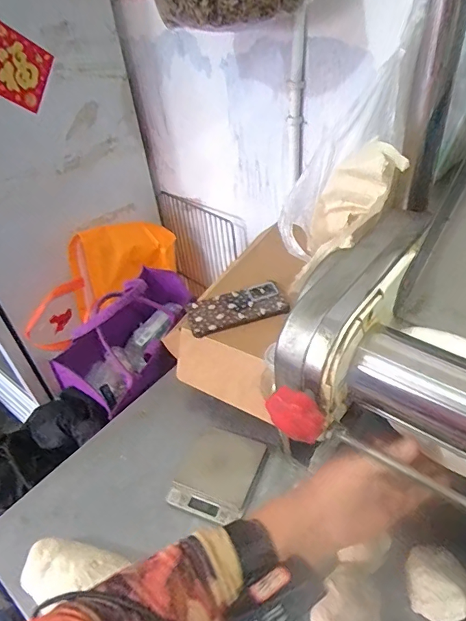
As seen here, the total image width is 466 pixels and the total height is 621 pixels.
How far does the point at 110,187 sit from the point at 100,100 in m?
0.231

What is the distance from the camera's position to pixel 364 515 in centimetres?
39.4

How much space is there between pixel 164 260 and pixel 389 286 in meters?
0.957

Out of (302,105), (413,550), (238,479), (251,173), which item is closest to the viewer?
(413,550)

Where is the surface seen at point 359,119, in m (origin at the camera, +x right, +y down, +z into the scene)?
(0.126, -0.191, 0.443)

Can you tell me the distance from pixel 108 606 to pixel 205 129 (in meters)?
0.985

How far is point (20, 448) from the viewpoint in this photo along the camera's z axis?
0.793 metres

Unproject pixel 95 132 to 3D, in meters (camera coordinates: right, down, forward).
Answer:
(-0.333, -0.431, 1.071)

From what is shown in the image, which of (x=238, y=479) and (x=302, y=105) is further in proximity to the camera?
(x=302, y=105)

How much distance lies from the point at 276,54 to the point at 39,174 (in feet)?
1.877

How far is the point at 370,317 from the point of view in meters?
0.342

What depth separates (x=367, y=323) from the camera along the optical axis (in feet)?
1.117

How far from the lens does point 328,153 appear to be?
1.471 ft

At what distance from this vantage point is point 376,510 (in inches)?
15.75

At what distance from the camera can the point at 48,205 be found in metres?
1.094

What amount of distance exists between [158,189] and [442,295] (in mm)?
1028

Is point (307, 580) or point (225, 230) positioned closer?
point (307, 580)

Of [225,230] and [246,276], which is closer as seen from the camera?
[246,276]

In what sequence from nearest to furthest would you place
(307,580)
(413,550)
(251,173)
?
(307,580) < (413,550) < (251,173)

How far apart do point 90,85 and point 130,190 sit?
0.305m

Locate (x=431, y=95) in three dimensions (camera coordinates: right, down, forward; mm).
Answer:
(193, -208, 429)

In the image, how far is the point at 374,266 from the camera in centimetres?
37.1

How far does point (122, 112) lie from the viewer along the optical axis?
43.61 inches
